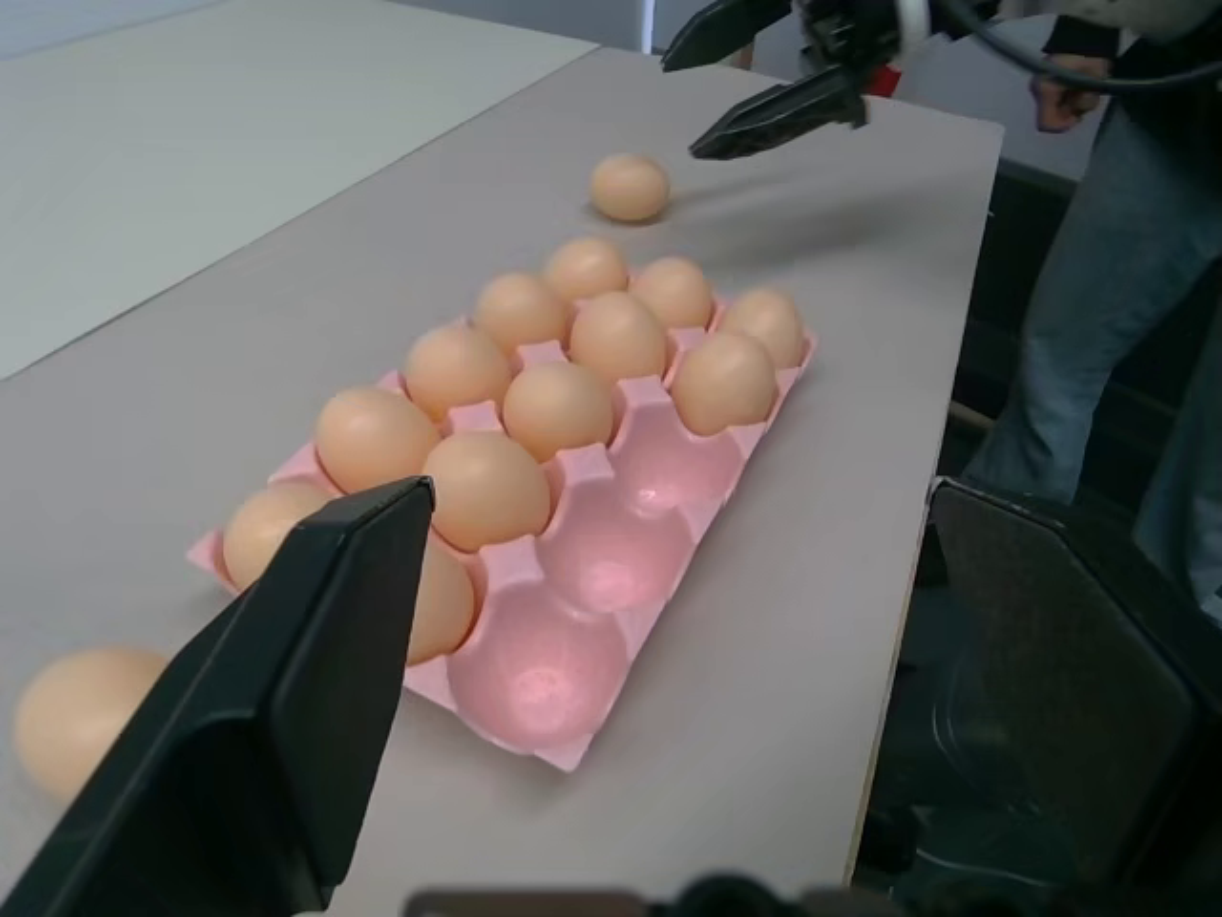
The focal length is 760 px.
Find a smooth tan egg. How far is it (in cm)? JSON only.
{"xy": [558, 402], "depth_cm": 25.6}
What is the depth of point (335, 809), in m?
0.071
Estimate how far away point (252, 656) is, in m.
0.063
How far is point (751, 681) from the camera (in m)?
0.223
